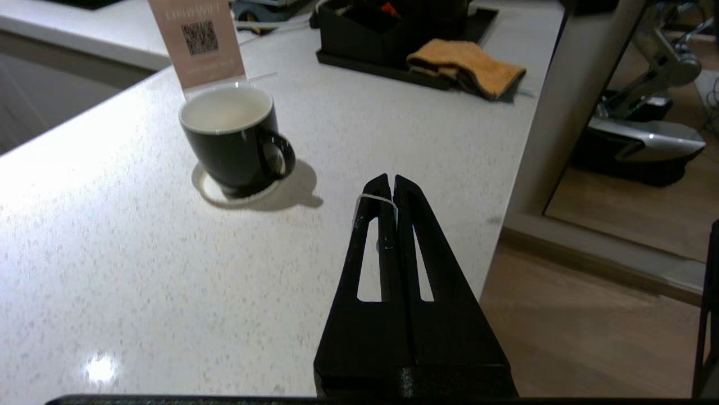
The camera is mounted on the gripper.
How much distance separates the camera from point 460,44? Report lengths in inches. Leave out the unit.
23.4
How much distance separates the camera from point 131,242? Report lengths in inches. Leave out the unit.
14.2
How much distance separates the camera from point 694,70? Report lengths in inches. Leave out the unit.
56.4
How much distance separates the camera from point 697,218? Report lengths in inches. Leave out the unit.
55.7
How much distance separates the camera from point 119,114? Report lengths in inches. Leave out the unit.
20.7
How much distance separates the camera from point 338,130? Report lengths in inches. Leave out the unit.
19.4
